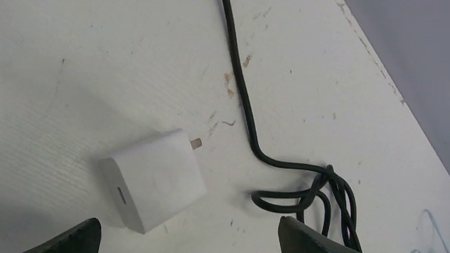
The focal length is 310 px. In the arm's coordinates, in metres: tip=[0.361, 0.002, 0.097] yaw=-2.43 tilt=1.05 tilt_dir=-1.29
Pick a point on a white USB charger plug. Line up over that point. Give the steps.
White USB charger plug: pixel (154, 179)
Where the gripper would land: (143, 214)
Gap right in the image ≈ 0.008 m
Gap up in the image ≈ 0.021 m
Image right, in the arm's axes = (cos(yaw), sin(yaw)) = (cos(-2.43), sin(-2.43)) = (-0.757, -0.653)
Image up, in the arm's axes = (-sin(yaw), cos(yaw)) = (0.653, -0.757)
Move = gap right × image right + gap up × image up = 0.008 × (-0.757, -0.653) + 0.021 × (0.653, -0.757) = (0.008, -0.021) m
New position = tip + move = (0.361, 0.002) + (0.008, -0.021) = (0.369, -0.019) m
Length of the move = √(0.008² + (-0.021)²) = 0.022 m
Lined up before moving (within 0.02 m)? 0.022 ≥ 0.02, so no
